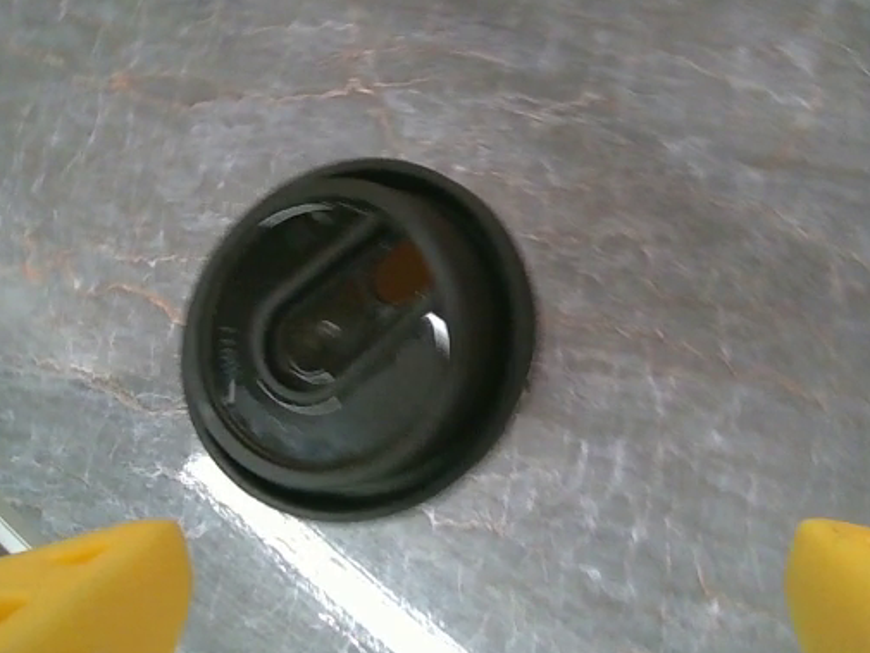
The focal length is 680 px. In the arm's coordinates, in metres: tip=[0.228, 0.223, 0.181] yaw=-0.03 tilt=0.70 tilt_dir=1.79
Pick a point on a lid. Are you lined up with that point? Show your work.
Lid: at (359, 338)
Where the gripper would land if lowered vertically: (576, 486)
Gap right in the picture ≈ -0.038 m
Gap up in the picture ≈ 0.039 m
Picture right, in the arm's axes = (cos(yaw), sin(yaw)) = (cos(-0.03), sin(-0.03)) = (1.000, -0.030)
Picture up, in the arm's axes = (-sin(yaw), cos(yaw)) = (0.030, 1.000)
Move = gap right · picture right + gap up · picture up = -0.038 · (1.000, -0.030) + 0.039 · (0.030, 1.000) = (-0.037, 0.040) m
Target = tip + move = (0.228, 0.223) + (-0.037, 0.040) = (0.191, 0.263) m
Length of the move = √((-0.037)² + 0.040²) = 0.054 m
Lined up (within 0.02 m)? 0.054 ≥ 0.02, so no
